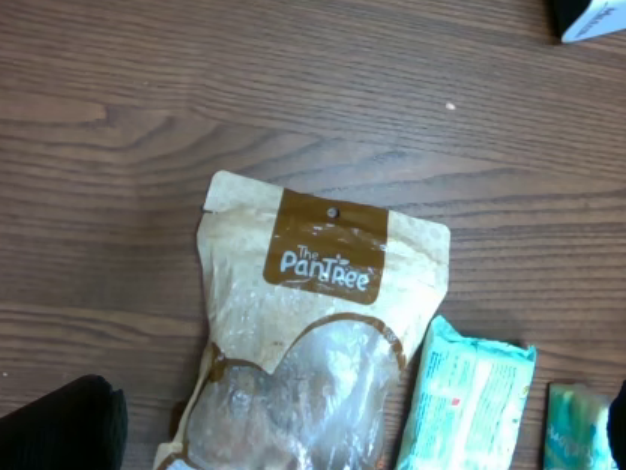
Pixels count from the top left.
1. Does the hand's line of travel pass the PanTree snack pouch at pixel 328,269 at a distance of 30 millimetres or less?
no
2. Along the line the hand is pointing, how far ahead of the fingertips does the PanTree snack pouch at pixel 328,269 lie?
178 millimetres
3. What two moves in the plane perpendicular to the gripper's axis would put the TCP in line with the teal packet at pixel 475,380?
right 78 millimetres and down 144 millimetres
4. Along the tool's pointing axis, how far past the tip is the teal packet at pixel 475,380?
162 millimetres
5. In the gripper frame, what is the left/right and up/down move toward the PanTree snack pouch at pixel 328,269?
left 14 millimetres and down 73 millimetres
